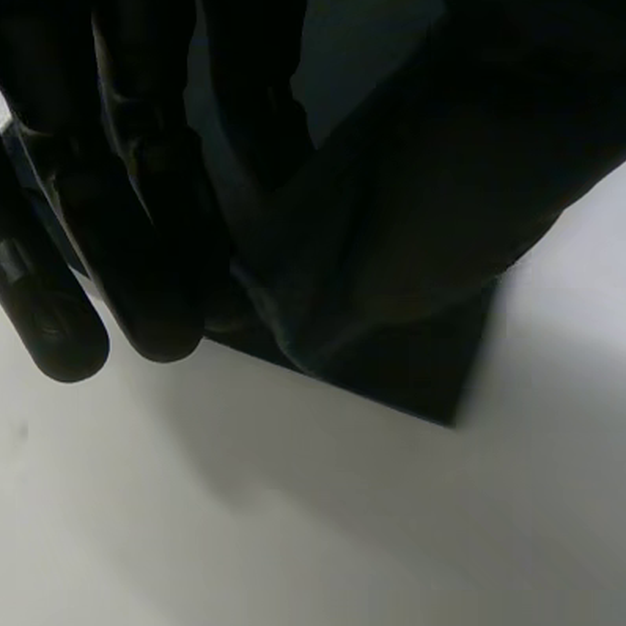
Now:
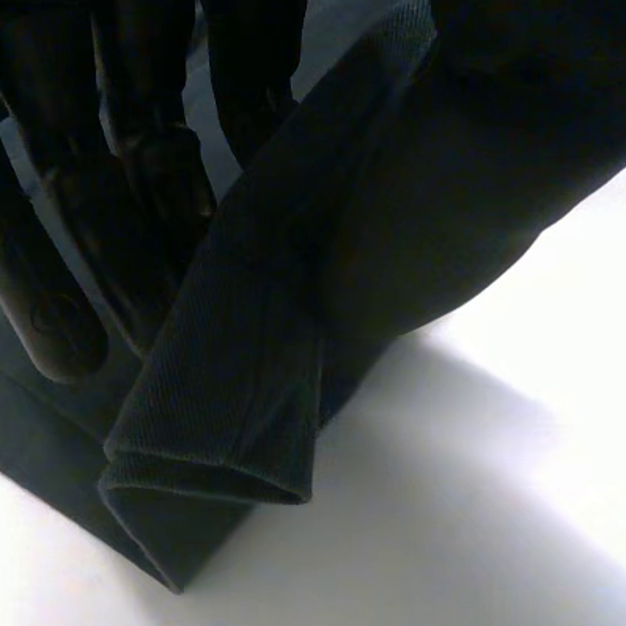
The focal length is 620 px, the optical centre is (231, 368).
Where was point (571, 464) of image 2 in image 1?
out of view
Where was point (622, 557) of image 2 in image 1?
out of view
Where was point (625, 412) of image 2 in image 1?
out of view
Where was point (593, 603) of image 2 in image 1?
out of view
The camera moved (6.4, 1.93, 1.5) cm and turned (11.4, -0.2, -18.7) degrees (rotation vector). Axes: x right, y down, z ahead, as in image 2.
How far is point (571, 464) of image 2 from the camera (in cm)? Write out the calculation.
Same point in image 1: out of view, so can't triangulate
Depth ≈ 17.3 cm
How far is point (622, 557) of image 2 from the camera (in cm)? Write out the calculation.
Same point in image 1: out of view, so can't triangulate
Depth ≈ 15.7 cm
